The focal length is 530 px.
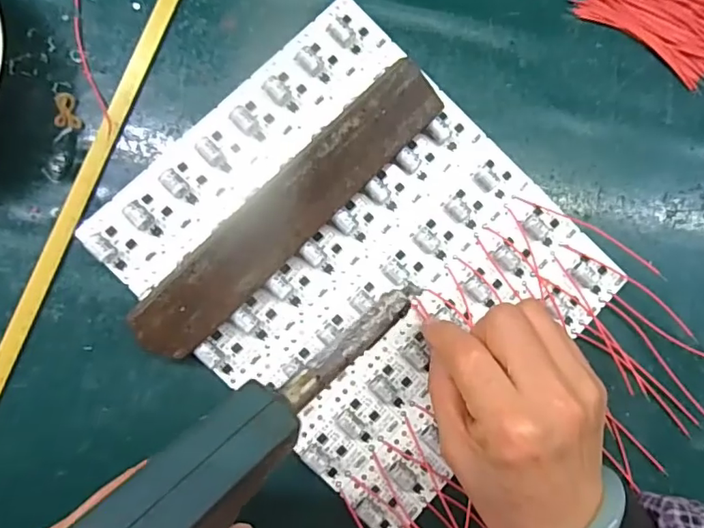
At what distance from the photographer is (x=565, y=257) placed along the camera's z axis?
305 mm

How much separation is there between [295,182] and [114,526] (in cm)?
17.0

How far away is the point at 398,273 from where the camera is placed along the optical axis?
29.3cm

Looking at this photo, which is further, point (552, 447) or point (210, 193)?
point (210, 193)

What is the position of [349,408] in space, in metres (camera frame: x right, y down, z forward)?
(0.000, 0.080, 0.296)

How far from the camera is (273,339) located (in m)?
0.300

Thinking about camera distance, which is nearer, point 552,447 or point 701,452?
point 552,447

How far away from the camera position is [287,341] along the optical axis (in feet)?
0.986

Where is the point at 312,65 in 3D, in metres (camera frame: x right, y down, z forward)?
(-0.021, -0.112, 0.302)

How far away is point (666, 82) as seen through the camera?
31.9 cm

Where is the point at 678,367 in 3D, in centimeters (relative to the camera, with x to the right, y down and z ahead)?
(19.6, 6.2, 30.2)

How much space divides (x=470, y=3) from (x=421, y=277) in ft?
0.563

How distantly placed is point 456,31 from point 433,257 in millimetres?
139

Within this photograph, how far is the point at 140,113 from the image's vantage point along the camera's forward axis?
309mm

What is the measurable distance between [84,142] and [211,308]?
0.387 feet

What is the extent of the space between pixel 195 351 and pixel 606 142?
0.268m

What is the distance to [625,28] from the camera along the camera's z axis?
316mm

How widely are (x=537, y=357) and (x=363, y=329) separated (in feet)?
0.259

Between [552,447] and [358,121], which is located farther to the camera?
[358,121]

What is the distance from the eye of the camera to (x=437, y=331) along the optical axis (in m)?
0.272

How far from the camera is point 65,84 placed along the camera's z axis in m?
0.310
